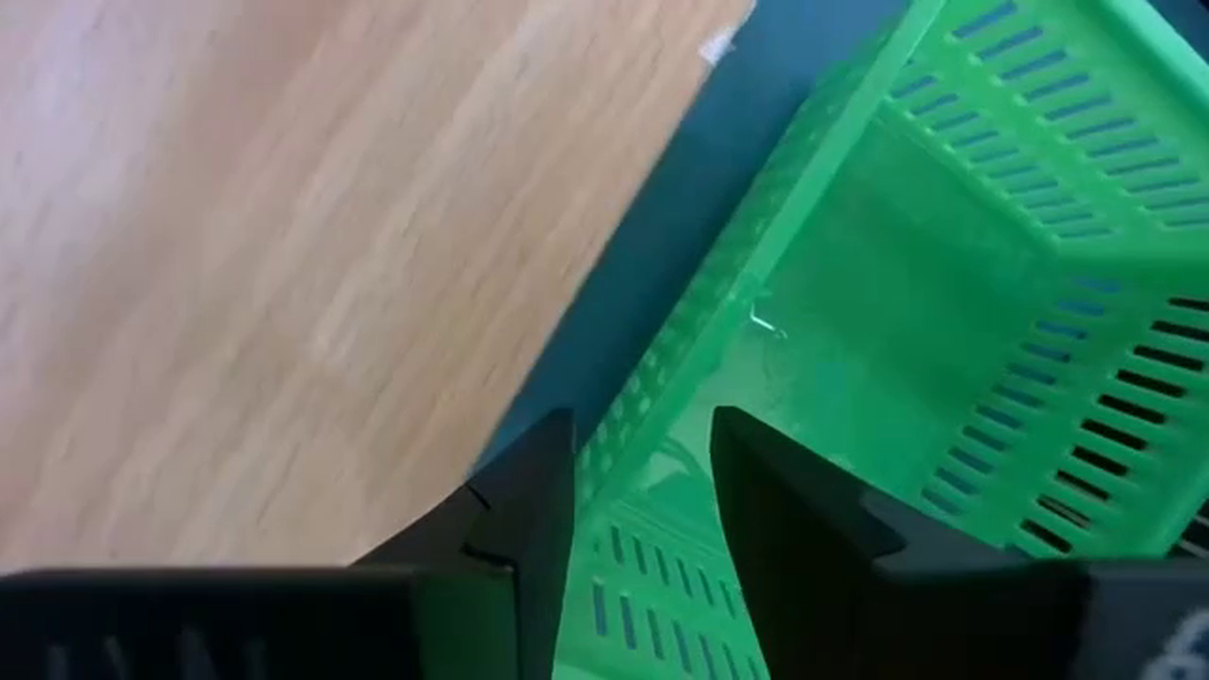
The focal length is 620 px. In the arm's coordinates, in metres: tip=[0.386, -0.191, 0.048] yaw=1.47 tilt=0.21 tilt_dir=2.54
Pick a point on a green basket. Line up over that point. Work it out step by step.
Green basket: at (941, 310)
Going straight down, the gripper lands at: (624, 383)
Error right in the image ≈ 0.087 m
Error up in the image ≈ 0.018 m
Image right, in the arm's axes = (cos(yaw), sin(yaw)) = (cos(1.47), sin(1.47)) = (0.101, 0.995)
Image up, in the arm's axes = (-sin(yaw), cos(yaw)) = (-0.995, 0.101)
Move = error right * image right + error up * image up = 0.087 * (0.101, 0.995) + 0.018 * (-0.995, 0.101) = (-0.009, 0.088) m
Goal = tip + move = (0.386, -0.191) + (-0.009, 0.088) = (0.377, -0.103) m
Distance to move = sqrt((-0.009)^2 + 0.088^2) = 0.088 m
Lined up before moving (within 0.02 m)? 0.088 >= 0.02, so no
